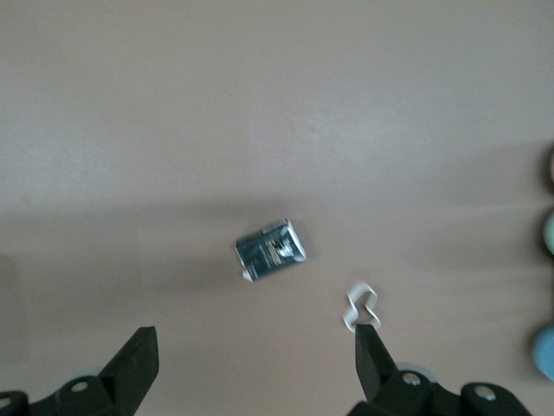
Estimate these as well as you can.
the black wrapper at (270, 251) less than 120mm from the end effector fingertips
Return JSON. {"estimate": false}
